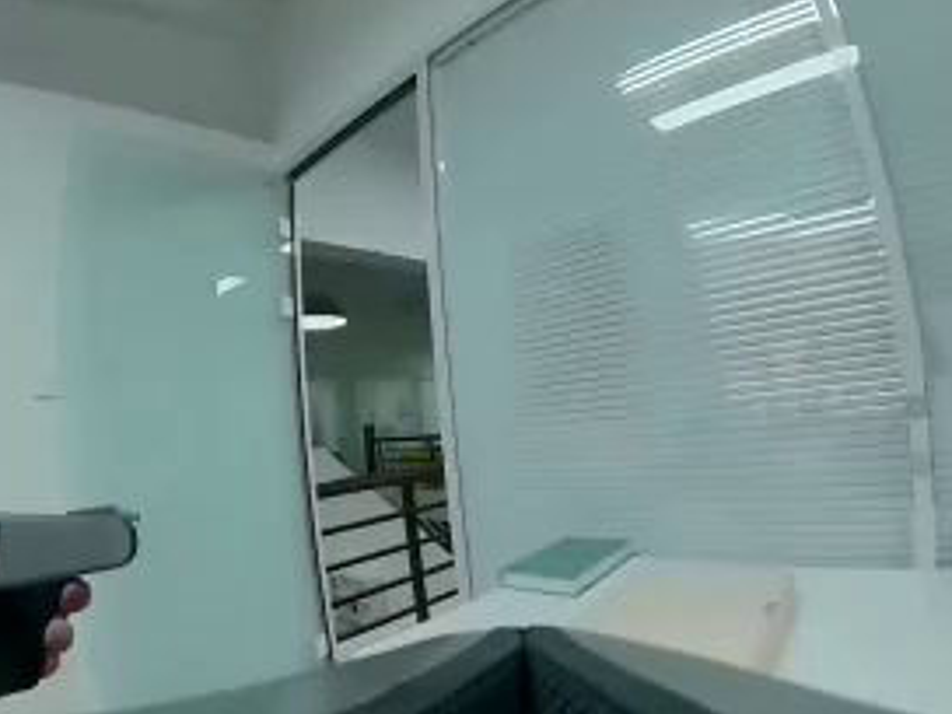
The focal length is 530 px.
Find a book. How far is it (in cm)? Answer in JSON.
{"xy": [568, 568], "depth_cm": 94.7}
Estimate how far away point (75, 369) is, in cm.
148.1
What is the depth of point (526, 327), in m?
1.302
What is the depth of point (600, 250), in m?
1.182
